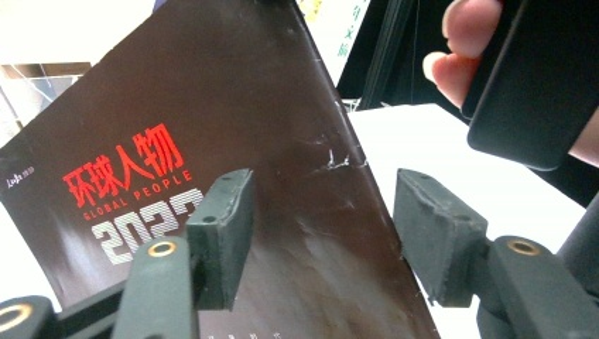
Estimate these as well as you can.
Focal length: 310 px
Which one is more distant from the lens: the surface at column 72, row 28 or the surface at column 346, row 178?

The surface at column 72, row 28.

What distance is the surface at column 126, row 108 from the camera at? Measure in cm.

11.6 centimeters.

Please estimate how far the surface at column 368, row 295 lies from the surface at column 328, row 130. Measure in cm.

5.7 centimeters.

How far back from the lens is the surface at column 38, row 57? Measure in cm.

124.2 centimeters.

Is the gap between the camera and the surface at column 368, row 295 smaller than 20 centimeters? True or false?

True.

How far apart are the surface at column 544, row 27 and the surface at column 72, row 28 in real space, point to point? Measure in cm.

159.1 centimeters.

